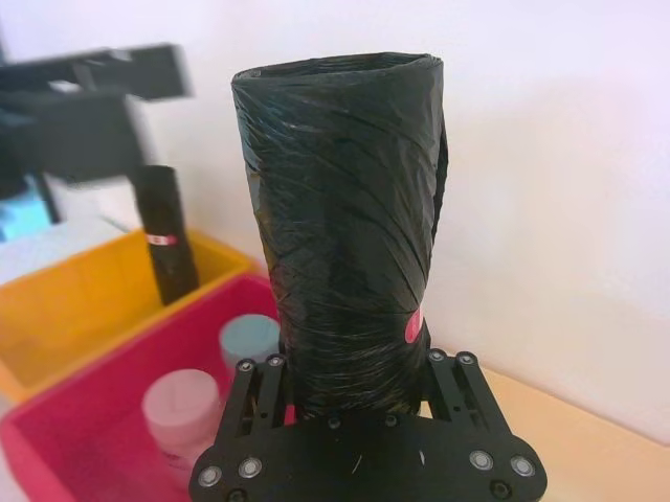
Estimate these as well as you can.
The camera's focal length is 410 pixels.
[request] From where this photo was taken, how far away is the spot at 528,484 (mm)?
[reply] roughly 97 mm
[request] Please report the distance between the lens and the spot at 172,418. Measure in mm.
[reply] roughly 270 mm
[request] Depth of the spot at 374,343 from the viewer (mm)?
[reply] roughly 118 mm
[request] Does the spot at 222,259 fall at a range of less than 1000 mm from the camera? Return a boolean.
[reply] true
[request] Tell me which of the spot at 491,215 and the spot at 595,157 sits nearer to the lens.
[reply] the spot at 595,157
